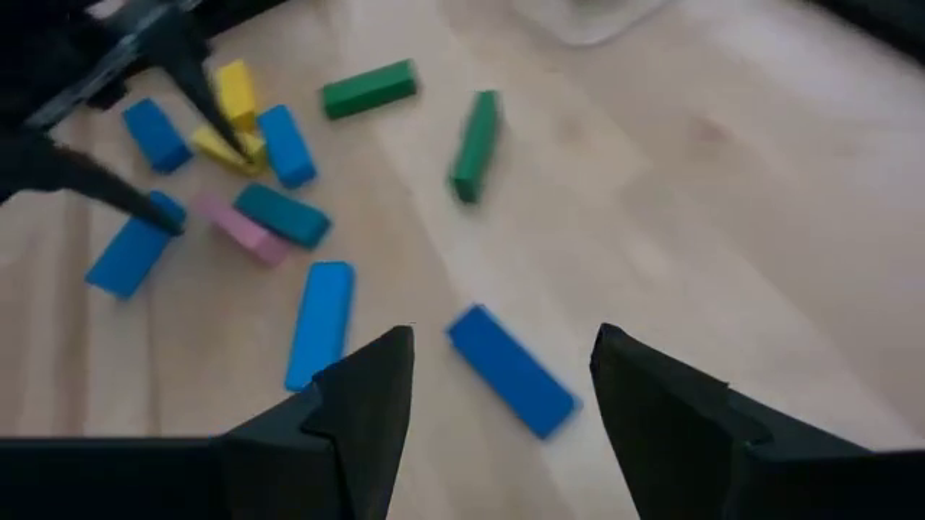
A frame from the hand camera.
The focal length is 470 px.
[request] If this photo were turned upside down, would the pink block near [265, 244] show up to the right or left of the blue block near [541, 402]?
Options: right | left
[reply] right
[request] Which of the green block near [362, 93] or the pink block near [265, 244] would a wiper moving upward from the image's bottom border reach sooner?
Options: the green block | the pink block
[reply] the pink block
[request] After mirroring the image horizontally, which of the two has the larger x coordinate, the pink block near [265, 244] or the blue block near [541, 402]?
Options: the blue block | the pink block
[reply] the pink block
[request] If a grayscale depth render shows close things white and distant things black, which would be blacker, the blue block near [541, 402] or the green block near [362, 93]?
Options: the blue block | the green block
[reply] the green block
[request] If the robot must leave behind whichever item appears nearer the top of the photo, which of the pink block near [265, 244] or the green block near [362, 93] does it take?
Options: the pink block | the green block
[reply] the pink block
